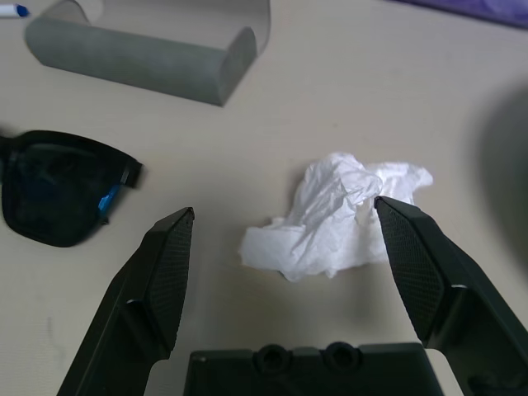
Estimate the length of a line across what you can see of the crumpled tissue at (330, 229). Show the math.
True size: about 8.0 cm
Opposite edges: (284, 277), (397, 162)
Size in the image = sqrt((397 - 284)^2 + (277 - 162)^2) = 161 px
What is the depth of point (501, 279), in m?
0.146
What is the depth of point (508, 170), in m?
0.177
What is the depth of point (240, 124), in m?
0.197
